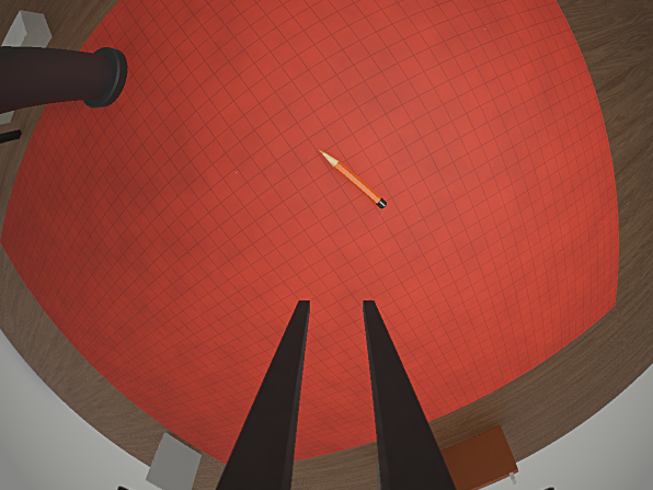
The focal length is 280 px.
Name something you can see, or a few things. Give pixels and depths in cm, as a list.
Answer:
- pencil [355, 181]: 31.9 cm

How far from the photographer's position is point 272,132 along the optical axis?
307 millimetres

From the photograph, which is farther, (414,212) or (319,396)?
(319,396)

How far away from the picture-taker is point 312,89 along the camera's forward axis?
286mm

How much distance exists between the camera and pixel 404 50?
0.862 feet

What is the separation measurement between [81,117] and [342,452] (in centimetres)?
259.2

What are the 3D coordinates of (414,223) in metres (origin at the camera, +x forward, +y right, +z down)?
(0.348, 0.113, -0.028)

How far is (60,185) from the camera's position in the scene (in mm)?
329

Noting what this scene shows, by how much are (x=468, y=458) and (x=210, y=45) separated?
2.934 meters

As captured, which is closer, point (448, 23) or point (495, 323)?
point (448, 23)

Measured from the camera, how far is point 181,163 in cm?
32.2

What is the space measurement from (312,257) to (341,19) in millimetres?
302

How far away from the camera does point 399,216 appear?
1.133 feet

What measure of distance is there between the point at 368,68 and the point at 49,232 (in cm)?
62.7

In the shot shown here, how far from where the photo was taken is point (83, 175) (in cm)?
32.4

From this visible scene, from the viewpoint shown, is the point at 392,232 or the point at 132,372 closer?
the point at 392,232

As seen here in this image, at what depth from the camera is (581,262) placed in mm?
365

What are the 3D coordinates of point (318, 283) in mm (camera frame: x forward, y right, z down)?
(387, -11, 53)
